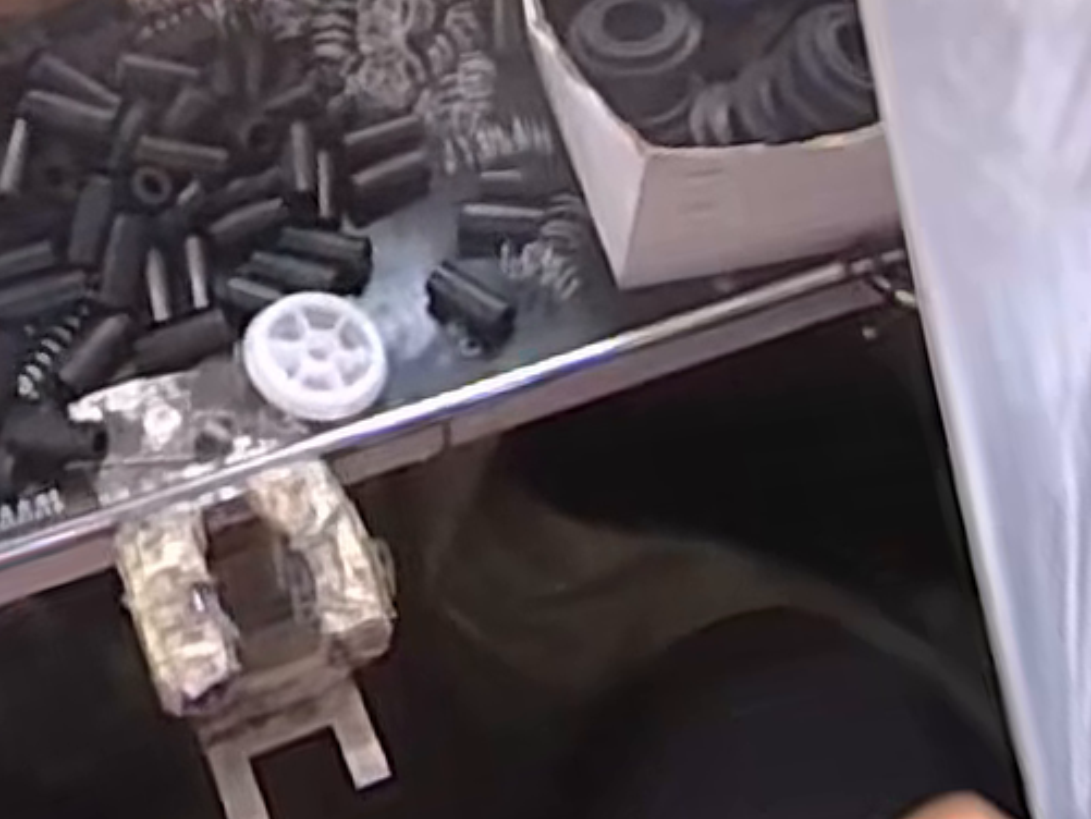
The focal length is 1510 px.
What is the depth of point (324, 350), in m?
0.52
